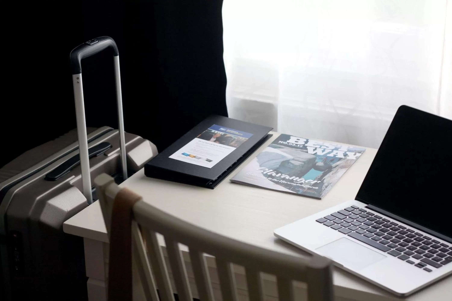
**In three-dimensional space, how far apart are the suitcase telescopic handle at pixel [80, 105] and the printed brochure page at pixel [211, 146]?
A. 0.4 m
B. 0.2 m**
A.

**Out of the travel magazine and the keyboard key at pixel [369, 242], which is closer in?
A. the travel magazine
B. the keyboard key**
B.

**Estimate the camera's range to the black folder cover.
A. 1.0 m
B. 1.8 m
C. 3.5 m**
B.

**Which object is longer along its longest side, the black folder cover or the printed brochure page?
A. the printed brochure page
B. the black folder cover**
B.

